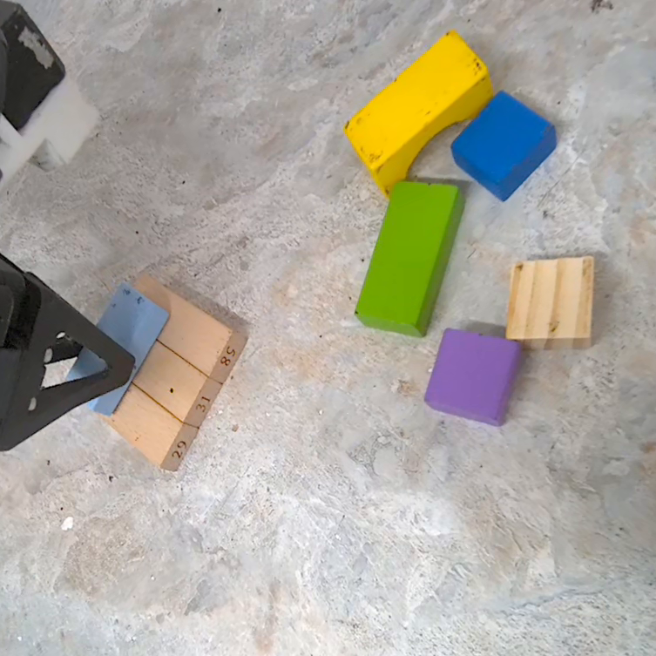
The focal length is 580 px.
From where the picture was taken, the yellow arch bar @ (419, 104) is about 9.8 in away.
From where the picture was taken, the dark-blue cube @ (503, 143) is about 9.5 in away.
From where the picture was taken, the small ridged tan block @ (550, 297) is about 8.8 in away.
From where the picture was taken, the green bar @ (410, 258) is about 9.9 in away.
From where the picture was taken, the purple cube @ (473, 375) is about 9.0 in away.
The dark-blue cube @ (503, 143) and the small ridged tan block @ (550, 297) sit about 2.6 in from each other.
